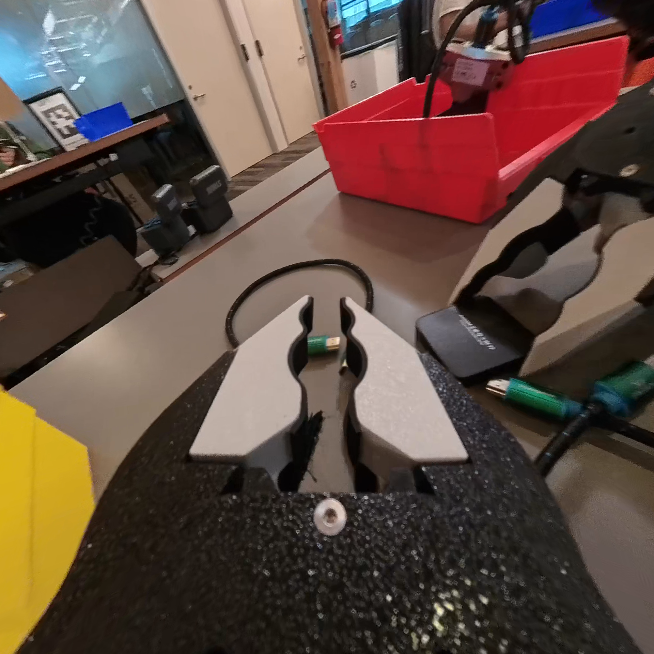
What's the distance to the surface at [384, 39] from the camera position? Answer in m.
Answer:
3.720 metres
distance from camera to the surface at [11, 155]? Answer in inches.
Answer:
46.8 inches
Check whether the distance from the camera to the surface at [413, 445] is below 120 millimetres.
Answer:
yes
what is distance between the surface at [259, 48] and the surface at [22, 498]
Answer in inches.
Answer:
199.7 inches
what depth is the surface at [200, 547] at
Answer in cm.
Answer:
4.6 centimetres
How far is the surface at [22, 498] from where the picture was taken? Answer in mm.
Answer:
140 millimetres
